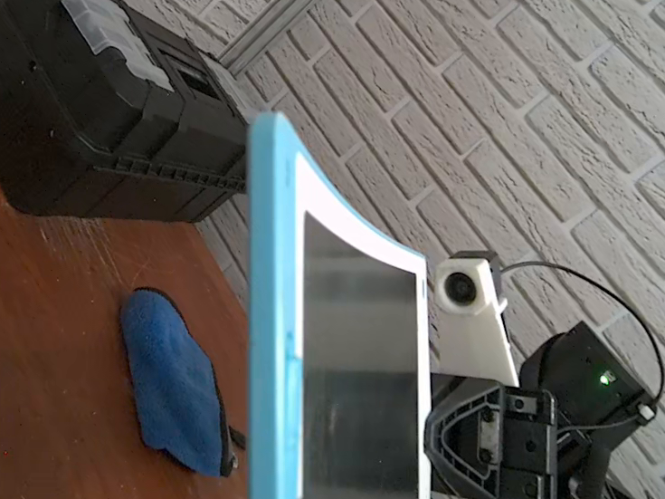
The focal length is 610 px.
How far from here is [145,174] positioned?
0.646 meters

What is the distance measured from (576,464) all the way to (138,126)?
44.9cm

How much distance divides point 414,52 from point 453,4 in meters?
0.079

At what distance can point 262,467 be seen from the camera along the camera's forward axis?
0.087 m

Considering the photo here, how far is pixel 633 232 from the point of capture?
0.749 meters

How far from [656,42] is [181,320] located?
0.628 m

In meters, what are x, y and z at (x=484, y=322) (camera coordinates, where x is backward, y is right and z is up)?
(-0.416, 0.096, -0.043)

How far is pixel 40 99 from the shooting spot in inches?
21.50

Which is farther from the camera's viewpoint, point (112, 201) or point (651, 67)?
point (651, 67)

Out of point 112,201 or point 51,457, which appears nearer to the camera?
point 51,457

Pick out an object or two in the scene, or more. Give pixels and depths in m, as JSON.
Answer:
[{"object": "blue cloth", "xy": [172, 378], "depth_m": 0.569}]

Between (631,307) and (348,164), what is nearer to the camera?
(631,307)

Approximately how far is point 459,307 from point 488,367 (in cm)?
3.9

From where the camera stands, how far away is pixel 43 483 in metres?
0.442

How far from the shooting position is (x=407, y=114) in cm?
84.0

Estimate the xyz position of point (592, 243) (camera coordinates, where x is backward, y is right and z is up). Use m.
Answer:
(-0.763, 0.304, 0.011)

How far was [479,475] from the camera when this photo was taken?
38.8 centimetres

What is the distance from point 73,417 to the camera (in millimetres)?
499
